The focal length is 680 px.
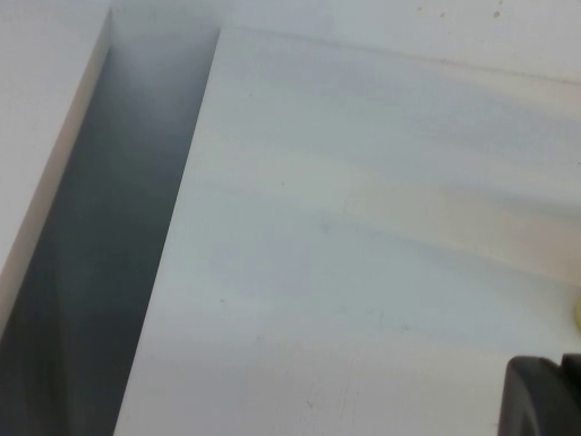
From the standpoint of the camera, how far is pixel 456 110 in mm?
549

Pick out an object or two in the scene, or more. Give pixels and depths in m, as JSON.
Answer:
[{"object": "white table", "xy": [384, 293], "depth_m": 0.368}]

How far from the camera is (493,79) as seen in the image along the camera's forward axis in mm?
604

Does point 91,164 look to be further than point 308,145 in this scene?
Yes

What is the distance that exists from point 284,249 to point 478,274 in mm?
112

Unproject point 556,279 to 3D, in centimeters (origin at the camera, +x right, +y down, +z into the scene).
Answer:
(15.4, 3.5, 39.7)

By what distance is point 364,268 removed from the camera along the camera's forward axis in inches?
15.02

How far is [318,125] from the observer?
501mm

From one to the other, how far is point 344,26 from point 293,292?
1.066 ft

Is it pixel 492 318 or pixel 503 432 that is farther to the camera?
pixel 492 318

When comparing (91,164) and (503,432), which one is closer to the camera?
(503,432)

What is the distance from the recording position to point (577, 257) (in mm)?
416

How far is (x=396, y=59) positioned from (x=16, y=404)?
0.642 m

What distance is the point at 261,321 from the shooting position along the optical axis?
1.111 ft

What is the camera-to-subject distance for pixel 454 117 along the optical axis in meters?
0.540

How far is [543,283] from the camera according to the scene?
15.47 inches

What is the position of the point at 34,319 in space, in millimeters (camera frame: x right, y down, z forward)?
(-292, 117, 782)

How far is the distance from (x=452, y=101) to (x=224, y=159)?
21.6cm
